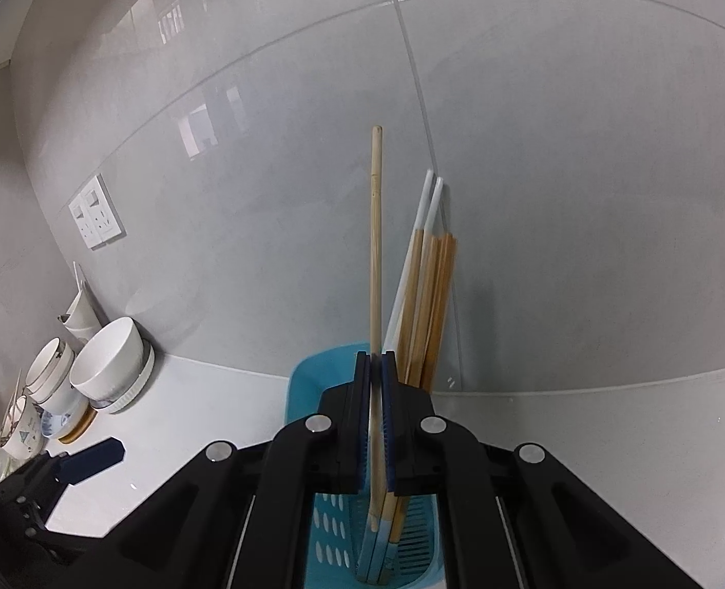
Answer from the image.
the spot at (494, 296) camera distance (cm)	21.3
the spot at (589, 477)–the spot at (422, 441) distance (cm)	23.5
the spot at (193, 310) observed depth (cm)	35.5
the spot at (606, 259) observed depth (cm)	16.5
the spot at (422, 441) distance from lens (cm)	7.2
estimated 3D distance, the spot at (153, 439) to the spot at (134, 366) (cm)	13.7
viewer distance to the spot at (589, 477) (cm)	18.0
